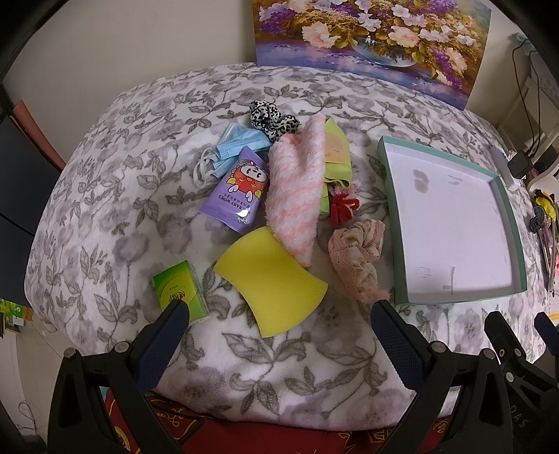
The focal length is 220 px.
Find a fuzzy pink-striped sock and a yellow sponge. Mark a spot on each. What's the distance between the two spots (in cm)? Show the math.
Fuzzy pink-striped sock: pixel (297, 164), depth ≈ 21.6 cm
Yellow sponge: pixel (282, 293), depth ≈ 19.1 cm
Gap across the image ≈ 12.9 cm
Depth gap = 21.6 − 19.1 = 2.5 cm
Total distance = √(gap across the image² + depth gap²) = √(12.9² + 2.5²) = 13.1 cm
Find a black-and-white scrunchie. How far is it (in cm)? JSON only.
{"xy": [266, 118], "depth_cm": 26.2}
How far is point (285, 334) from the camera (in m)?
0.20
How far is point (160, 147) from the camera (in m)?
0.29
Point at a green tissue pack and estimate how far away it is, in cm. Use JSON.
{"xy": [177, 283], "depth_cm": 20.5}
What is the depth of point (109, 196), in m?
0.28
